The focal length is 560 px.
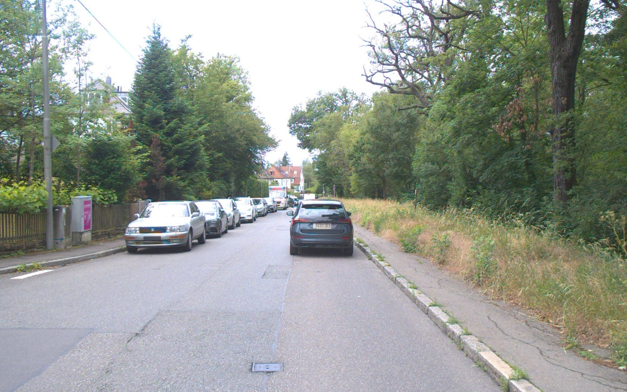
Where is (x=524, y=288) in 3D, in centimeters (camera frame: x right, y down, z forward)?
(295, 122, 786)

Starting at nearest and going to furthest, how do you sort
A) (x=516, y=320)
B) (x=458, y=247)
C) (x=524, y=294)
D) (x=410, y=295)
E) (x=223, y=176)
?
(x=516, y=320)
(x=524, y=294)
(x=410, y=295)
(x=458, y=247)
(x=223, y=176)

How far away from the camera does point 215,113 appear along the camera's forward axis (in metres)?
43.2

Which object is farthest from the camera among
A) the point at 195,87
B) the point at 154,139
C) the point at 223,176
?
the point at 223,176

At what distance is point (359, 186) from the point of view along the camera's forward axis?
68.0 meters

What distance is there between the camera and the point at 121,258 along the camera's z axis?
48.5 feet

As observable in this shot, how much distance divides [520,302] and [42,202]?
1167cm

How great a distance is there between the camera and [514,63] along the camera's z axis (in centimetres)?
2090

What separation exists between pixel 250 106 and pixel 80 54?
35.9 metres

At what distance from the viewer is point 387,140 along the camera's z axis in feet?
140

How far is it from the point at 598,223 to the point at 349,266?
856cm

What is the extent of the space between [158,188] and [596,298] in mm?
26247

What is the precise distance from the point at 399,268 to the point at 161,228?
23.6ft

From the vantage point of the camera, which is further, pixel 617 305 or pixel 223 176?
pixel 223 176

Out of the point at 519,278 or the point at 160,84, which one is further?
the point at 160,84

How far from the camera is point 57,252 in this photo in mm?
14670

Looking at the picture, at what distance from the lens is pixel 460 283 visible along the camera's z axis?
9.64 metres

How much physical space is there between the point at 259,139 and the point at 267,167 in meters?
9.12

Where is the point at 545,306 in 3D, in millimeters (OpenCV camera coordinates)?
(2875, 1299, 6957)

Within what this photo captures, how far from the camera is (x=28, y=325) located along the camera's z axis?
262 inches

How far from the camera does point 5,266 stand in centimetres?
1167

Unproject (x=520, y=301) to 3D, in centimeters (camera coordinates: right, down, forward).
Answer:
(283, 137, 768)

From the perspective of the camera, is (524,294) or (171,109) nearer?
(524,294)
